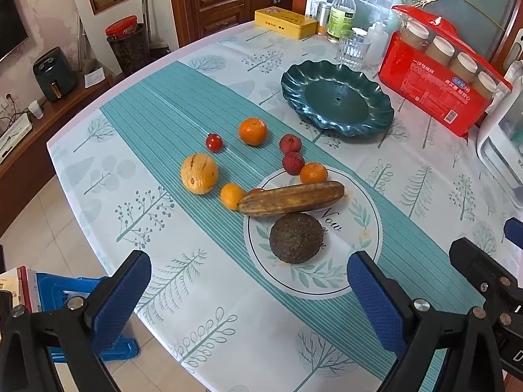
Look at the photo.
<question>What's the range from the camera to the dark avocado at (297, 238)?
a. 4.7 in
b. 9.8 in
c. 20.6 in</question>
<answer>b</answer>
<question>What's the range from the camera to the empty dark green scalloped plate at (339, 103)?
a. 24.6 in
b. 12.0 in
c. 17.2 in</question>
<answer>c</answer>
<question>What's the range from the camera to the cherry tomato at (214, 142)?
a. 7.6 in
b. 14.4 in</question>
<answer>b</answer>
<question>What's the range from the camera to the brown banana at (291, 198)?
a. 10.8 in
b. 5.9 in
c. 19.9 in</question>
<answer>a</answer>
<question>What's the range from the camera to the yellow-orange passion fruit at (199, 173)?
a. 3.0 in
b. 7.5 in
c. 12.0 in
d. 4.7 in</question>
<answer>c</answer>
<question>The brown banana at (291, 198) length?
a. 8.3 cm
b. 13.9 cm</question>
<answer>b</answer>
